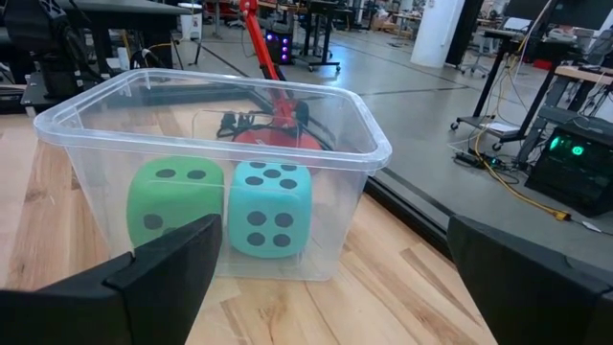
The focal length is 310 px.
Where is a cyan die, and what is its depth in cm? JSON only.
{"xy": [271, 191], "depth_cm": 23.8}
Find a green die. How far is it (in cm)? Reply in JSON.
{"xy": [175, 195], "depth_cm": 23.9}
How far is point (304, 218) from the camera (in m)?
0.256
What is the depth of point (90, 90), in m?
0.267
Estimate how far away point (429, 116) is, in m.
3.702
